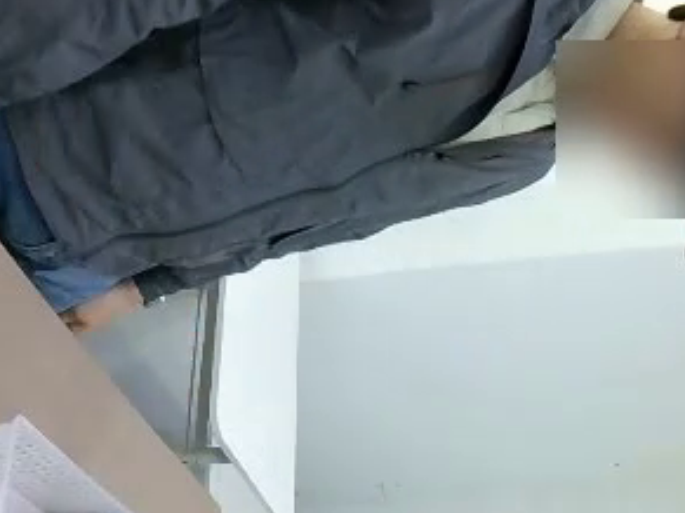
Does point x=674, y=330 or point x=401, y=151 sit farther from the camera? point x=674, y=330
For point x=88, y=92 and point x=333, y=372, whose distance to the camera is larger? point x=333, y=372
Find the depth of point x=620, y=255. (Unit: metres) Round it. 2.5 m
